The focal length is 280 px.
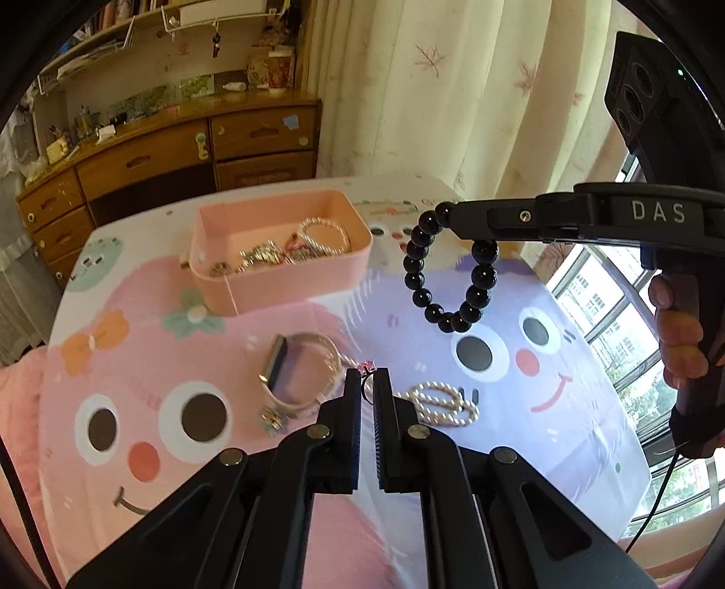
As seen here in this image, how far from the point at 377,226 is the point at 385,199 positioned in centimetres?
8.2

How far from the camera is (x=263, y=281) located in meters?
0.227

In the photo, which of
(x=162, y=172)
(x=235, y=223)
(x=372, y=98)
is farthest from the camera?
(x=162, y=172)

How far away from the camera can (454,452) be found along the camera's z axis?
0.221 feet

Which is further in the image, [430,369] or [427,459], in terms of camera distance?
[430,369]

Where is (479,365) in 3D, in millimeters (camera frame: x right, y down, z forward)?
(112, 55, 243)

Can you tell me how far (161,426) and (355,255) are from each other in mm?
225

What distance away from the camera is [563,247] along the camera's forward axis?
0.963ft

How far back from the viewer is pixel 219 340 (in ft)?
0.738

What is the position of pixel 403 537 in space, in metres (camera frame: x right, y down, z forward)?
(0.030, 0.161, 0.145)

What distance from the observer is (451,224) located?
0.424ft

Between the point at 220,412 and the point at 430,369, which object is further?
the point at 430,369

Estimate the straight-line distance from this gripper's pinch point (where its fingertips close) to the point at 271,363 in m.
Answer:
0.091

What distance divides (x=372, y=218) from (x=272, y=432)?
11.62 inches

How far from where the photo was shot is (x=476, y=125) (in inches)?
14.09

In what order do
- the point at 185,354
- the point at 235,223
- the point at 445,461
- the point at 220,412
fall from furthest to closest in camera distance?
1. the point at 235,223
2. the point at 185,354
3. the point at 220,412
4. the point at 445,461

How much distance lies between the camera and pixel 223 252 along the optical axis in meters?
0.291

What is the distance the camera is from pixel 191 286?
0.258 metres

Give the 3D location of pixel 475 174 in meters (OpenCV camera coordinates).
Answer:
(0.194, -0.225, 0.406)

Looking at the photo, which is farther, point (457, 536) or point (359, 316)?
point (359, 316)

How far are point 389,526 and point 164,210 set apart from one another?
1.608 feet

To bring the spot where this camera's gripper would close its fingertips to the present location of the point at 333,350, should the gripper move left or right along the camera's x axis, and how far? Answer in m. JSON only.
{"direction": "left", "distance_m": 0.022}

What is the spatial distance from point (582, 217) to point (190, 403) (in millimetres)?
263

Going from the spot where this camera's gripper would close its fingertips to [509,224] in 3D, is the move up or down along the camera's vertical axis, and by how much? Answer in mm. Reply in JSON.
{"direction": "up", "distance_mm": 71}

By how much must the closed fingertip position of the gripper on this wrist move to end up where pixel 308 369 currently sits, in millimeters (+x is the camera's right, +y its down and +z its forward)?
(-43, 16, 91)

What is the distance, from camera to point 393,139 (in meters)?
0.443

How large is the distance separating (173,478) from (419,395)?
208 mm
